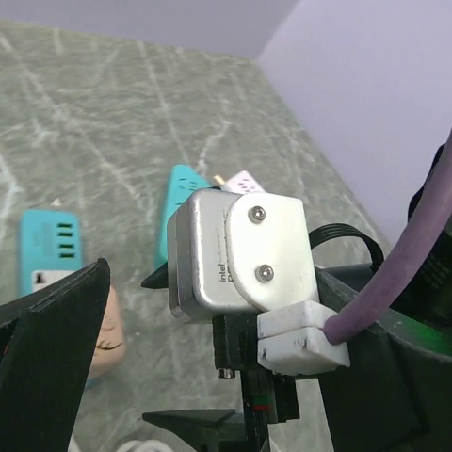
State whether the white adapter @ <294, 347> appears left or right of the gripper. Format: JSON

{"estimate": "right"}

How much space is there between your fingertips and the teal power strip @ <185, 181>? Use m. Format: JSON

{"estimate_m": 0.32}

